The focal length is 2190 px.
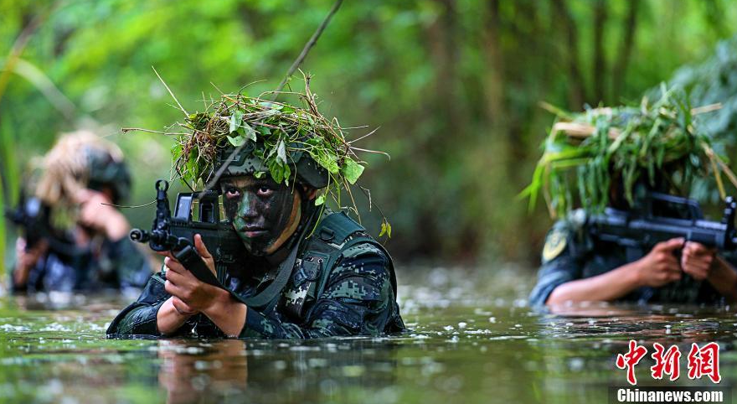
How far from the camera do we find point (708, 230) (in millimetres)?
14473

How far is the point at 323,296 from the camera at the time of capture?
10578 millimetres

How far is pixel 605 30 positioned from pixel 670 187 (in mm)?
18146

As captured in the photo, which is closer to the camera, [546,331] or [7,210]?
[546,331]

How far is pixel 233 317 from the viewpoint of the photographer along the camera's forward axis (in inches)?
396

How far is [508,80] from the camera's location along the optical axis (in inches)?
1341

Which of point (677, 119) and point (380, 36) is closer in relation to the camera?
point (677, 119)

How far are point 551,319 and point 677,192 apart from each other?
10.6 feet

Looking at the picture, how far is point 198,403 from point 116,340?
12.9ft

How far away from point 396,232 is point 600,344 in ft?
103

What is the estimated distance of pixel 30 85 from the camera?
35.2 metres

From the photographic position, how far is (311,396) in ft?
23.7

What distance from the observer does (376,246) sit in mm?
10937

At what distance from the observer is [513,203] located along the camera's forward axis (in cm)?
3179

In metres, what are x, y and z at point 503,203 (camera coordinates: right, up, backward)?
(2.00, -0.02, -32.31)

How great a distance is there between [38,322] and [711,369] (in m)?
7.01

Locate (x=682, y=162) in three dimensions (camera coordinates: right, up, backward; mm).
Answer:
(2261, 286, -15707)

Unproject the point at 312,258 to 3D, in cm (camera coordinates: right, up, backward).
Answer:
(-27, -28, -1070)

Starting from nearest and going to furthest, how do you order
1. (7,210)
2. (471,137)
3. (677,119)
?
(677,119) → (7,210) → (471,137)

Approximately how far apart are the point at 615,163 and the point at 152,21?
17.7 metres

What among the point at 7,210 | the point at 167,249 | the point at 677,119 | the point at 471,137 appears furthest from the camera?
the point at 471,137

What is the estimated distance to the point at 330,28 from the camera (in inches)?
1492
